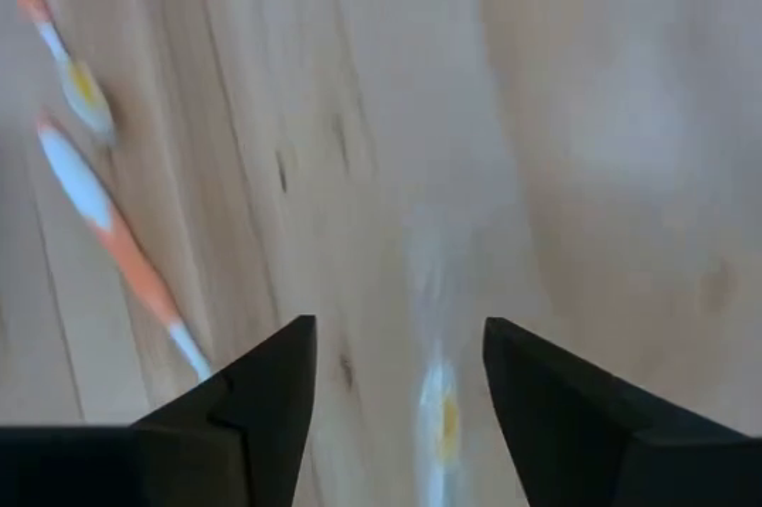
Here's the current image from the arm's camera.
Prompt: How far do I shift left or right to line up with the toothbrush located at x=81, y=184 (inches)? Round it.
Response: 5 in to the left.

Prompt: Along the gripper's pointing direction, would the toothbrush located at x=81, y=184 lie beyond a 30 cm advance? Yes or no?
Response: No.

